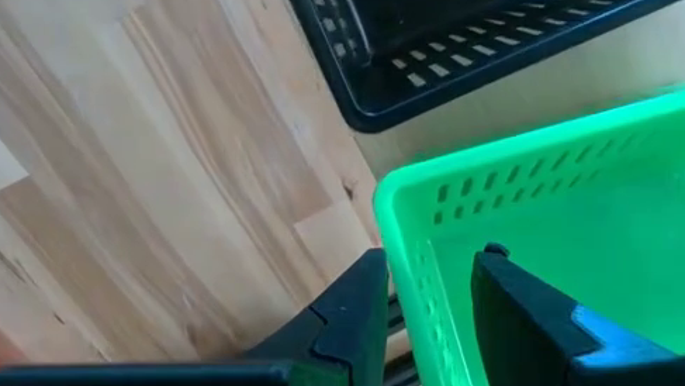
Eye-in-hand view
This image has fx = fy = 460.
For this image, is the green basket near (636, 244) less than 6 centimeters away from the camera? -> no
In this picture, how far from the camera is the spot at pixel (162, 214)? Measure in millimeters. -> Looks like 334 millimeters.
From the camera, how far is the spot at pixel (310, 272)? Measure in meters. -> It's 0.354 meters away.
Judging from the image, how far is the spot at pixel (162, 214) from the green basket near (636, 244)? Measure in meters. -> Just about 0.292 meters.
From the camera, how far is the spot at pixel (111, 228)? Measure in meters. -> About 0.335 meters from the camera.
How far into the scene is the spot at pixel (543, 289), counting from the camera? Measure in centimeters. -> It's about 7.9 centimeters away.
